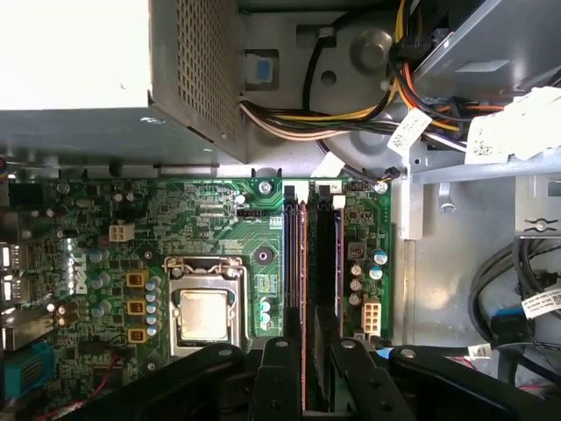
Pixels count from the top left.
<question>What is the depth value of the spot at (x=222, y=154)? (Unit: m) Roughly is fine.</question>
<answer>0.17 m</answer>
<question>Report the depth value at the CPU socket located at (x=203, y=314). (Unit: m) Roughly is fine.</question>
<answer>0.22 m</answer>
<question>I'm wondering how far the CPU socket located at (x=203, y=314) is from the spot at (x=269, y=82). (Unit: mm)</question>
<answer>155 mm</answer>
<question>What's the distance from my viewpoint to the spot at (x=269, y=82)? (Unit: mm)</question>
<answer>224 mm</answer>
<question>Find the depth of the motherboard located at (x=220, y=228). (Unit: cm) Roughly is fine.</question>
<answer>22 cm</answer>
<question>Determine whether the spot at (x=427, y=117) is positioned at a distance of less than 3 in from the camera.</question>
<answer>no</answer>
